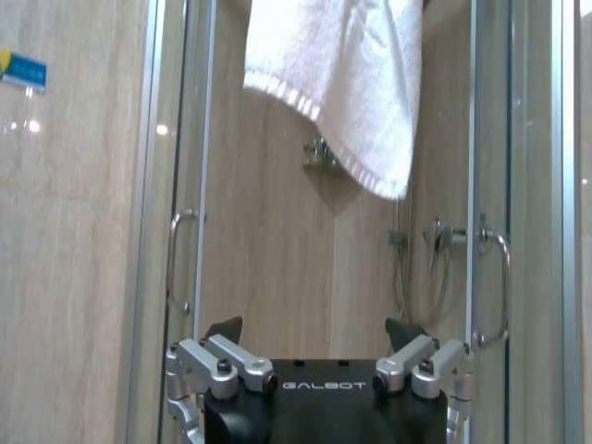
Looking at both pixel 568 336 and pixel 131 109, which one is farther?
pixel 131 109

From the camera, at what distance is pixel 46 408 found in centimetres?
79.8

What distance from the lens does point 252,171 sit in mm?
1180

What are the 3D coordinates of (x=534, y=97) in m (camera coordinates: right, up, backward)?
(0.608, 0.242, -0.758)

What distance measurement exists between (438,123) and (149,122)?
0.949 m

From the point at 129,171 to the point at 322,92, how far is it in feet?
2.579

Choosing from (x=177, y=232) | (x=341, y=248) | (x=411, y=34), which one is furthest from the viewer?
(x=341, y=248)

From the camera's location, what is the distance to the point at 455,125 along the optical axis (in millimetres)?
971

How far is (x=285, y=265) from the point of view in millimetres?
1250

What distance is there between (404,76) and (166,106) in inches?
32.24

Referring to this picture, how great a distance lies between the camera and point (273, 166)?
4.045 ft

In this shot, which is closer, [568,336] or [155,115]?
[568,336]

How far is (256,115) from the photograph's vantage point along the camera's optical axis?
119.7cm

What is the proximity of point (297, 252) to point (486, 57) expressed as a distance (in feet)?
2.919

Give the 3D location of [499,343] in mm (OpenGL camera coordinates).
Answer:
(334, -146, -485)

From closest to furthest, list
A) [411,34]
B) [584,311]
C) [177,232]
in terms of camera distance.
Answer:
[411,34], [177,232], [584,311]

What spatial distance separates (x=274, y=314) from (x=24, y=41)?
3.218ft

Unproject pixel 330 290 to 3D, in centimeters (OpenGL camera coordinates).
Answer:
(16.0, -22.8, -137.5)

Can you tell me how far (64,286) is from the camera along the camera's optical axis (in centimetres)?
82.6

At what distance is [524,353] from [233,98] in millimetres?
1086

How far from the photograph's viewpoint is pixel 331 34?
14.33 inches

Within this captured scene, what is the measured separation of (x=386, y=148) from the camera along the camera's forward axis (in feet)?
1.323

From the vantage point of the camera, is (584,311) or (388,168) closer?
(388,168)
